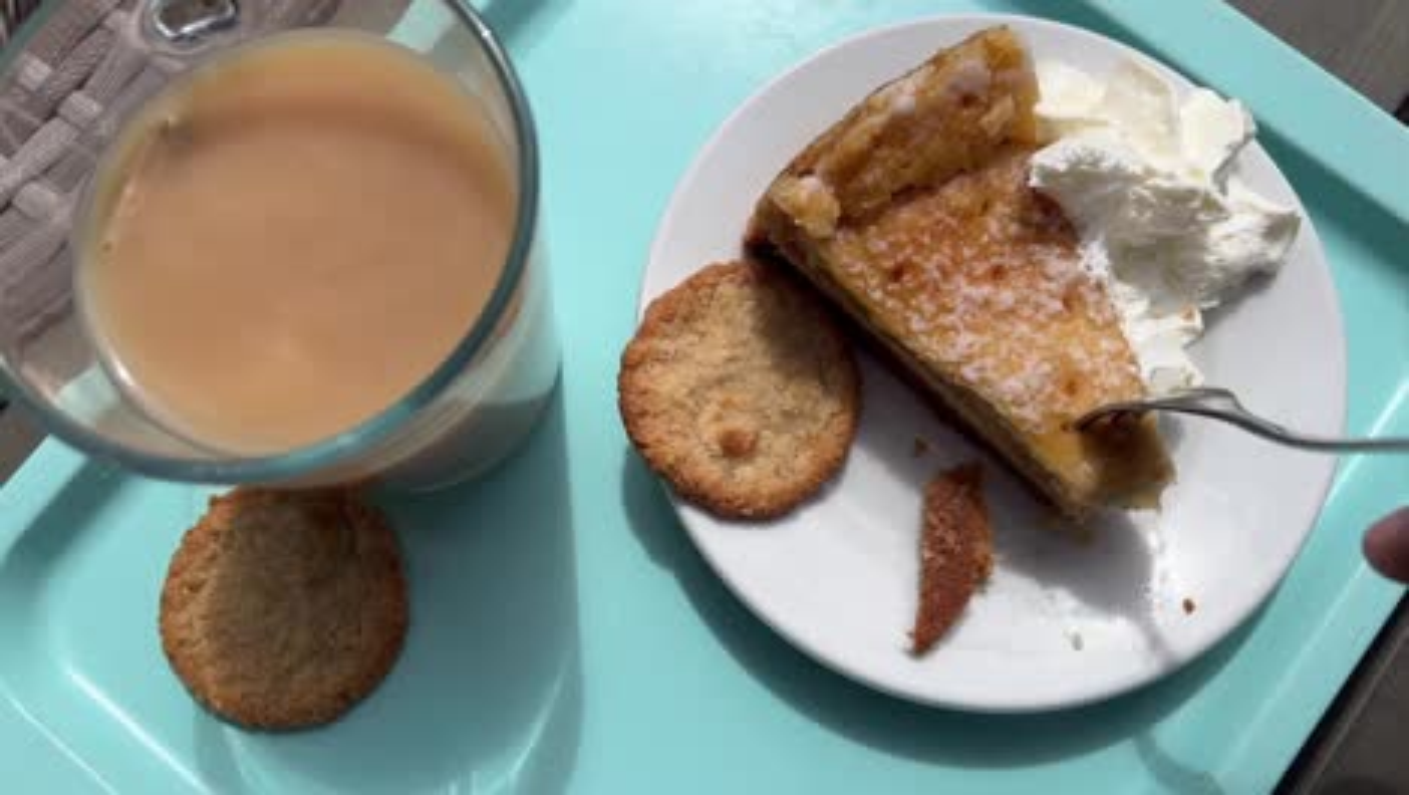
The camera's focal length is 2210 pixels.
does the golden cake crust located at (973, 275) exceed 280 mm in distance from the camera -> Yes.
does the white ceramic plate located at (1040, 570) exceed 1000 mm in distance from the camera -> No.
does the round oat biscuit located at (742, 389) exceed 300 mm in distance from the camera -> Yes.
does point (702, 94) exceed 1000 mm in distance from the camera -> No.
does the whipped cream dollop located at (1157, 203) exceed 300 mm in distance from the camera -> Yes.
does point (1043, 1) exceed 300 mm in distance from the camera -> Yes.
